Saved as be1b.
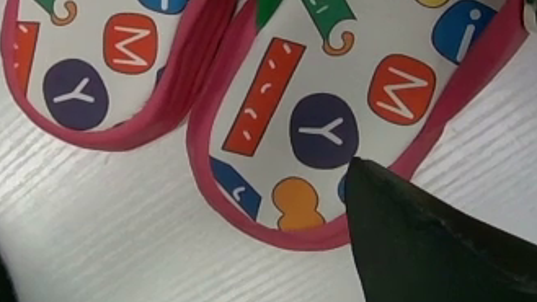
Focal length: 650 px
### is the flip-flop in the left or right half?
right

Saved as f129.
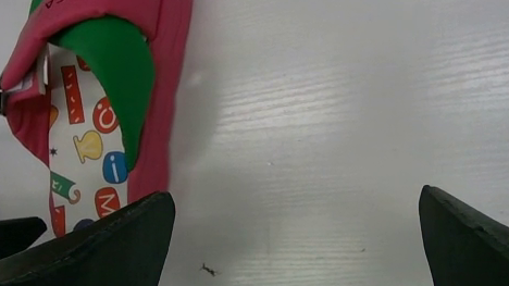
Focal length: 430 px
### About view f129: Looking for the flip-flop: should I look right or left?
left

